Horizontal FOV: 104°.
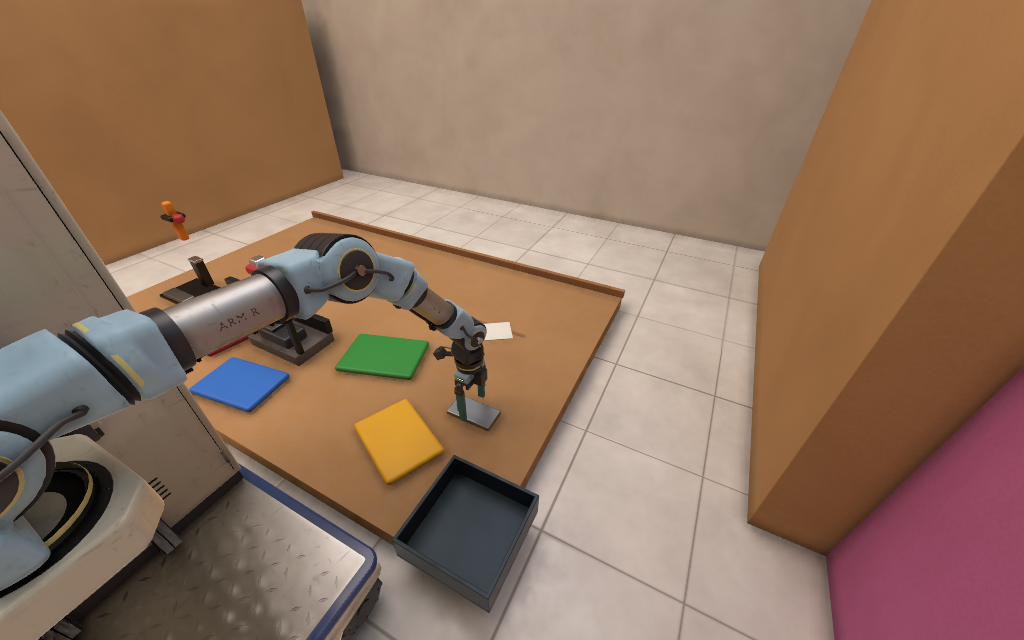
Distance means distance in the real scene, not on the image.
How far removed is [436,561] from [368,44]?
268.7cm

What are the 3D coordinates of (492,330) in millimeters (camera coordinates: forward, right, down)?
(1362, -66, 35)

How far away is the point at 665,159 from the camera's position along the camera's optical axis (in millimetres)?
1950

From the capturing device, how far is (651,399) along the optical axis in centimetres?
119.2

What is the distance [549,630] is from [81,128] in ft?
7.88

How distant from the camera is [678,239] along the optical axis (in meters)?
2.07

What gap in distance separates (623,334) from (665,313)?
0.754 ft

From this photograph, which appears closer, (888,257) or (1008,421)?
(1008,421)

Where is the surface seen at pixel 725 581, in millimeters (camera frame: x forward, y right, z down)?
(806, 426, 522)

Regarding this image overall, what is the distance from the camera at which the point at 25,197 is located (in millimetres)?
441

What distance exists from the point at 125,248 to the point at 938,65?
8.992 feet

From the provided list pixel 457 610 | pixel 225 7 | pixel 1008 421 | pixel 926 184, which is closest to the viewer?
pixel 1008 421

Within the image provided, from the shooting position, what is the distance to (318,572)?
2.192ft

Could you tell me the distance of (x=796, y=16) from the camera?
149.4 cm

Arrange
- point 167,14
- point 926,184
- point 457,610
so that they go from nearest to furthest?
point 926,184
point 457,610
point 167,14

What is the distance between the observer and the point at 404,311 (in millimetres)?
1453

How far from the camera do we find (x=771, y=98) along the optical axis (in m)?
1.65

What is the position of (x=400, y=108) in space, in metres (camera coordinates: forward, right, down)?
(2.477, -0.684, -1.298)

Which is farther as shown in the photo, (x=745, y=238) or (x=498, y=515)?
(x=745, y=238)

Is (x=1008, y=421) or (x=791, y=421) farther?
(x=791, y=421)

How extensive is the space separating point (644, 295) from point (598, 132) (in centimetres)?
93.0

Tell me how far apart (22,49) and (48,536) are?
204.2cm

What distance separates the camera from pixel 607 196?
2.18 m
